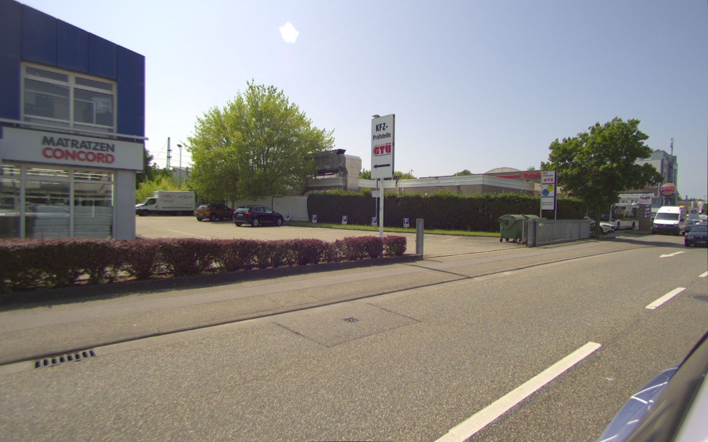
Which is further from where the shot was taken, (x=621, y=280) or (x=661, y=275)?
(x=661, y=275)

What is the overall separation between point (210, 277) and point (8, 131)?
8699 mm

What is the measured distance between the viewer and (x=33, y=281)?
565 centimetres

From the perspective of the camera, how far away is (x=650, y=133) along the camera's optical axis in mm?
24413

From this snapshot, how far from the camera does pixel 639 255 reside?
15437 mm

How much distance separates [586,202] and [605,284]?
65.0 ft

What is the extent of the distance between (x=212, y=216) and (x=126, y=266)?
1069 inches

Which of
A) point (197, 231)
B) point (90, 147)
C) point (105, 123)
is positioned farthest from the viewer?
point (197, 231)

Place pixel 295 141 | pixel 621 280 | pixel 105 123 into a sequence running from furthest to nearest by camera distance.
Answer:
pixel 295 141
pixel 105 123
pixel 621 280

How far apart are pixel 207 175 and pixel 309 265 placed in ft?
87.7

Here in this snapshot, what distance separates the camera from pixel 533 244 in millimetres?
17620

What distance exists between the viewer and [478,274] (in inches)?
375

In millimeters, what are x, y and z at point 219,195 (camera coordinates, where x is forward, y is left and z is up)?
(34008, 12077, 1962)

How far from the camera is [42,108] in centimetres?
1166

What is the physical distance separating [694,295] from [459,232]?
17401mm

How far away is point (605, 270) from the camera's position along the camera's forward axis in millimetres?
10810

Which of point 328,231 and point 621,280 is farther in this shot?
point 328,231

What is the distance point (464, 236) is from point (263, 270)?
710 inches

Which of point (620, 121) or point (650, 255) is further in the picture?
point (620, 121)

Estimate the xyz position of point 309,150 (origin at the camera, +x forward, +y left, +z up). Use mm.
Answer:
(34816, 3787, 6120)

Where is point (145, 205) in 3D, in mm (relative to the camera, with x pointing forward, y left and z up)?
(41673, 23161, 1269)

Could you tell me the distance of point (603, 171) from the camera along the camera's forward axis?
23998 millimetres

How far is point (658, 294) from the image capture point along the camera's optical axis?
7.25m
